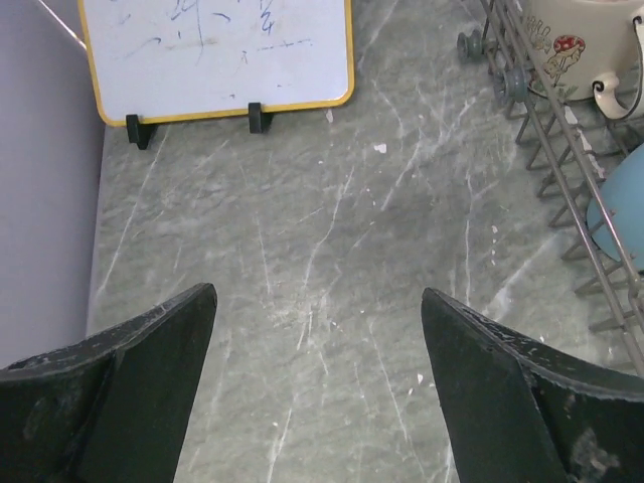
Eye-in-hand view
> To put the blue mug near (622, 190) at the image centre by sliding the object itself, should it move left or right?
left
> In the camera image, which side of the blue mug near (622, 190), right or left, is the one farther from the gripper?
right
